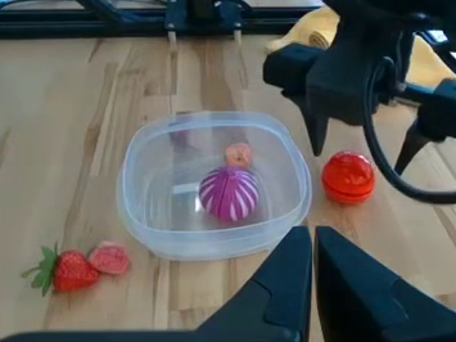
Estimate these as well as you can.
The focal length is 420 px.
In relation to the purple-and-white striped toy seen at [230, 196], is the fruit seen at [109, 260] right or left in the image? Answer: left
Would moving the gripper ahead by 60 centimeters carry its fingertips past the red tomato-like toy seen at [347, 170]? True or false? Answer: true
With respect to the fruit seen at [109, 260], what is the relative position of the red tomato-like toy seen at [347, 170] along the camera's left/right, up/down and forward/back axes? Use cm. Count left and up and forward as positive. Answer: [-21.3, 7.7, 7.0]
Does the red tomato-like toy seen at [347, 170] appear to the left or to the right of the strawberry seen at [64, 271] in the frame? Answer: right
Determine whether a 40 centimeters forward translation of the gripper moves the fingertips beyond the point level with the strawberry seen at [64, 271]. True or false? Answer: true
On screen, is the purple-and-white striped toy seen at [230, 196] positioned down or up compared with the strawberry seen at [64, 271]? Answer: up
